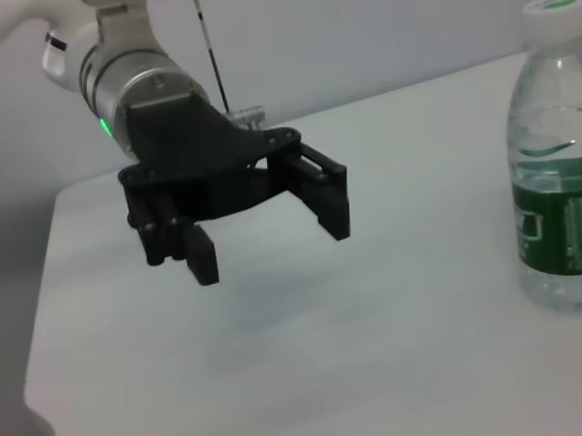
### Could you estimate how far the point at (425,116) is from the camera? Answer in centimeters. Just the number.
78.4

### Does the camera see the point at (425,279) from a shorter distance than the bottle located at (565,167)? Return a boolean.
False

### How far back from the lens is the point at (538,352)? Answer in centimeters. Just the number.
41.4

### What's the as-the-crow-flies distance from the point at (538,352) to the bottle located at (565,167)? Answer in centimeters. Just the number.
10.5

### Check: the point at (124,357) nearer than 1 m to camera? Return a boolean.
True

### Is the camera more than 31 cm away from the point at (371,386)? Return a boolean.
True

